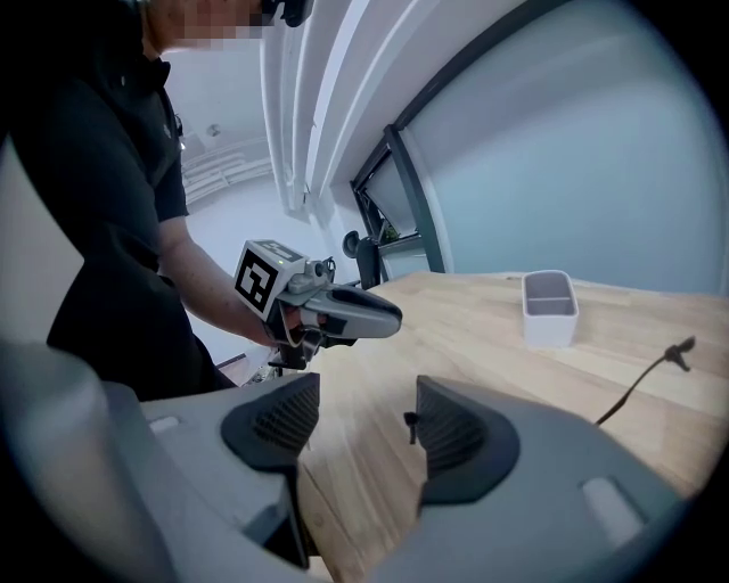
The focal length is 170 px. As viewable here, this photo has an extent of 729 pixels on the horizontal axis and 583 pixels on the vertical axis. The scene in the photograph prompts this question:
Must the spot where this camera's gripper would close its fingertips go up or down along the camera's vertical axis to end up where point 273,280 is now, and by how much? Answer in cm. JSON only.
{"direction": "up", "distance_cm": 6.3}

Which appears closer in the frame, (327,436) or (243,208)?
(327,436)

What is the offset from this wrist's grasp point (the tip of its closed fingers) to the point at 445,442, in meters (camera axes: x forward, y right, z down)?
(-0.047, 0.044, 0.017)

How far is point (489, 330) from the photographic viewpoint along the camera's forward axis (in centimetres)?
31.3

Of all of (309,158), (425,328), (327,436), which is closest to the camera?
(327,436)

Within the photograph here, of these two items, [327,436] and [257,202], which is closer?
[327,436]

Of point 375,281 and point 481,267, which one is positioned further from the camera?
point 375,281

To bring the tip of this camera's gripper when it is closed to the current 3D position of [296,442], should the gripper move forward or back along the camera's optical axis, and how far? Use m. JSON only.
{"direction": "back", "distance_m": 0.043}

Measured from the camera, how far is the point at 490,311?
14.69 inches

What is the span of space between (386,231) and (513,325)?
78.36 inches

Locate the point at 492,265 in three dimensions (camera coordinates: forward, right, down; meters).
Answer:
(0.921, 0.791, -0.156)

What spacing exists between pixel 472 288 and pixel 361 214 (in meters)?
1.82

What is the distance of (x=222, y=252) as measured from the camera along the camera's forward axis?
7.350ft

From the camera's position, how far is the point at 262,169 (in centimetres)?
210.9

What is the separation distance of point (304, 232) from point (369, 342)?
2.70 m

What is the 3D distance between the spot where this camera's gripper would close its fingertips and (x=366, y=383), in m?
0.24

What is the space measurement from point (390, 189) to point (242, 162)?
2176 millimetres

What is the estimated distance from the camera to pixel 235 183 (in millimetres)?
2156

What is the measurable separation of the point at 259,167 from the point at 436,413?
3213 millimetres

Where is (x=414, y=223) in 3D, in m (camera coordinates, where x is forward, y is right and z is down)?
(1.707, 0.513, -0.709)

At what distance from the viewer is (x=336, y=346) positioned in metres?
0.49

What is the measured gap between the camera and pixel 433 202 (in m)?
1.12

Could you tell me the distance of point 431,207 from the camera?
1152 mm

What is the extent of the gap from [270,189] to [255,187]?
0.840 feet

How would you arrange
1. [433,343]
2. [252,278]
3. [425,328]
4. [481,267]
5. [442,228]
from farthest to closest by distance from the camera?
[442,228]
[481,267]
[425,328]
[433,343]
[252,278]

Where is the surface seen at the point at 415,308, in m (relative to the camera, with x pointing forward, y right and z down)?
(0.560, 0.167, 0.058)

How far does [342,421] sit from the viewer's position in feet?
0.78
